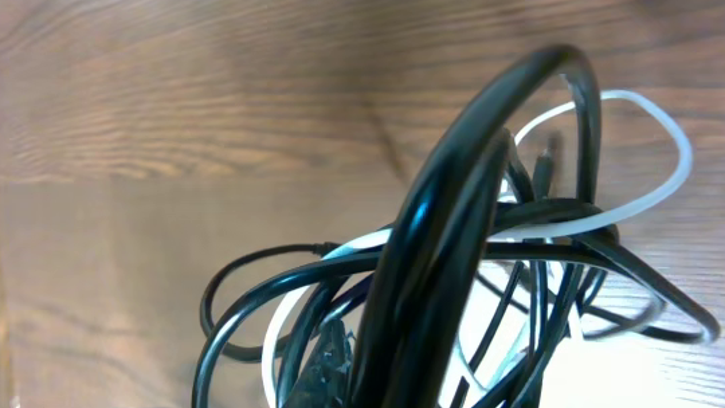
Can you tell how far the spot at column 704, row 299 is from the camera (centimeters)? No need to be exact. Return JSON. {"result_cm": 23}
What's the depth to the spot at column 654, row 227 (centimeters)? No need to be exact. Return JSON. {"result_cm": 24}
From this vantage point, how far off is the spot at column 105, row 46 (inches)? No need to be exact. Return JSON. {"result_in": 19}
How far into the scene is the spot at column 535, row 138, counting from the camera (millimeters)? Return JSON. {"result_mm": 262}
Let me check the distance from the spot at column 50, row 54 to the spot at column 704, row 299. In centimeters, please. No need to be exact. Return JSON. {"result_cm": 72}
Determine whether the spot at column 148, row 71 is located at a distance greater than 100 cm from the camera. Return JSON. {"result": false}
